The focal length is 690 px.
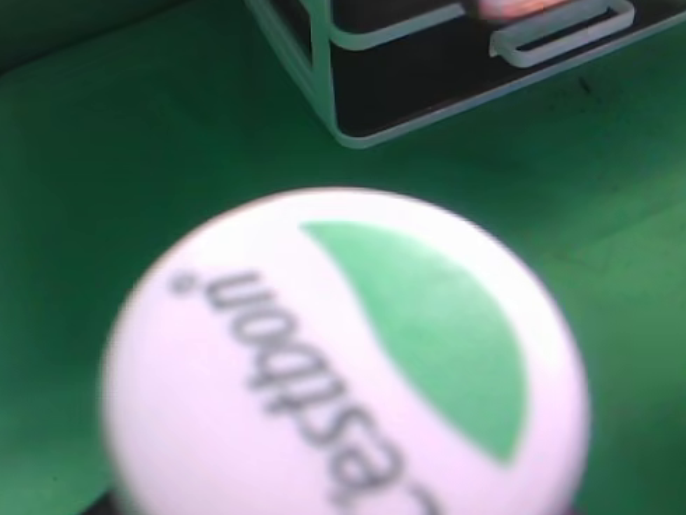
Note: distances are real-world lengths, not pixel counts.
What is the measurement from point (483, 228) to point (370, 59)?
14.1cm

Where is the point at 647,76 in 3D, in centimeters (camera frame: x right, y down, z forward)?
(24.3, -14.5, 56.6)

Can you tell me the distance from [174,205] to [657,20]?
1.382 feet

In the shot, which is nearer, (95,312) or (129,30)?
(95,312)

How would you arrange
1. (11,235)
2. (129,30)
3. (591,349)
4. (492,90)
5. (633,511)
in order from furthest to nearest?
(129,30)
(492,90)
(11,235)
(591,349)
(633,511)

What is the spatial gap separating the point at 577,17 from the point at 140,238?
357mm

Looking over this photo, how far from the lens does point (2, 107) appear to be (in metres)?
0.573

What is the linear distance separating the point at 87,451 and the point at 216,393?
0.392 metres

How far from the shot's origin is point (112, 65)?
0.598 m

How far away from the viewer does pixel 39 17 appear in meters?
0.578

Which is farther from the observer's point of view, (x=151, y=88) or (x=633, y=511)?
(x=151, y=88)

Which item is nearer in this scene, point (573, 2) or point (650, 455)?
point (650, 455)

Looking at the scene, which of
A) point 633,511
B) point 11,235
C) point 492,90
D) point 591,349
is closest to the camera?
point 633,511

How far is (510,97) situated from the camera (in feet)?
1.839

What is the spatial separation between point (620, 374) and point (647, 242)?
0.341 ft

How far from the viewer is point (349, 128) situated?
20.72 inches

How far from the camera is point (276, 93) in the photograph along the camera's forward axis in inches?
22.59

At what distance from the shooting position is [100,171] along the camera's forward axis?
530mm

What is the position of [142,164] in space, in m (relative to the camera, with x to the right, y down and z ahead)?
(-0.156, -0.072, 0.533)

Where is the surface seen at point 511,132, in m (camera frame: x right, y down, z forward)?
(0.130, -0.097, 0.539)

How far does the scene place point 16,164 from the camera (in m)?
0.536

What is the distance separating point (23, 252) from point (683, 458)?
1.456 ft

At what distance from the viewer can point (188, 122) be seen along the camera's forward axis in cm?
55.8
